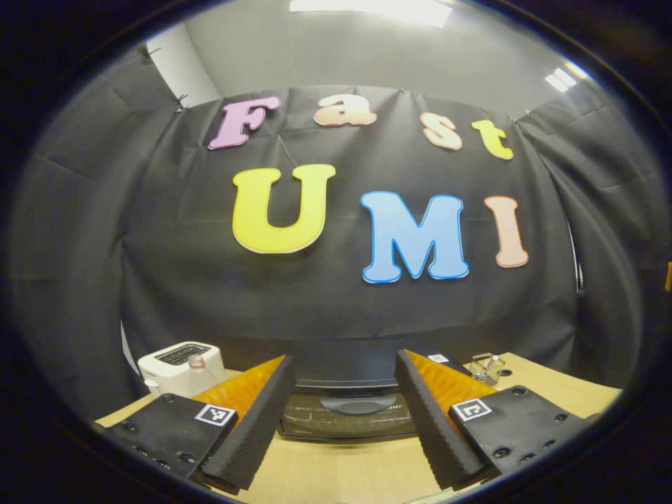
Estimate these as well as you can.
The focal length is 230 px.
Between the spot at pixel (199,400) and the white toaster at (176,358), the lens is nearest to the spot at pixel (199,400).
Between the spot at pixel (437,330) and the spot at pixel (213,124), the lens is nearest to the spot at pixel (437,330).
Between the spot at pixel (439,208) and the spot at pixel (233,385), the lens is nearest to the spot at pixel (233,385).
The spot at pixel (224,279) appears at a camera distance of 64.3 cm.
From the look of it, the spot at pixel (171,240) is 64.8 cm from the camera.
Between the spot at pixel (233,385) and the white toaster at (176,358), the distance is 45.1 cm.
Measured point to point, the spot at pixel (171,240) and the spot at pixel (439,208) are 96.4 cm apart.
The segment joining the spot at pixel (224,279) and the spot at pixel (199,400) has a length of 64.2 cm.
